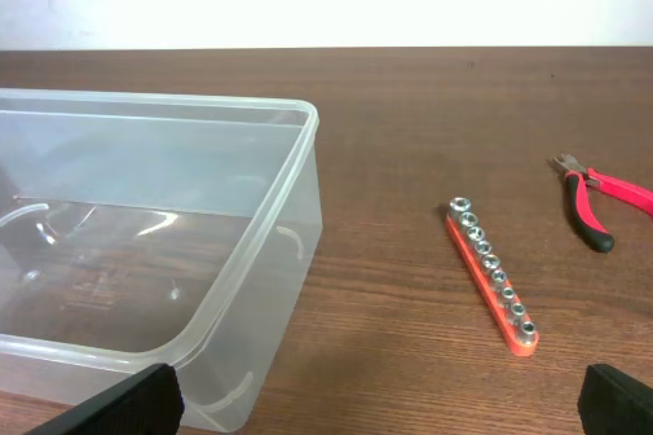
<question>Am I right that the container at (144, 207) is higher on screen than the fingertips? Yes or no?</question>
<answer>yes</answer>
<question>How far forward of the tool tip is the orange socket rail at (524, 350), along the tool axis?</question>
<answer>11.7 centimetres</answer>
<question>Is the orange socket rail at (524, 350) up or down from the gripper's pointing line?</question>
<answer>down</answer>
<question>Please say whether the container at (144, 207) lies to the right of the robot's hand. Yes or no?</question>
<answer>no</answer>
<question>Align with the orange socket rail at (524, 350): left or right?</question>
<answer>right</answer>
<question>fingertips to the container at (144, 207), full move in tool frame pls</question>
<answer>20.2 centimetres to the left, 6.1 centimetres down, 26.5 centimetres forward</answer>
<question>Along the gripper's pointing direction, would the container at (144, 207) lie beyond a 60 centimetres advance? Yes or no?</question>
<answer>no</answer>
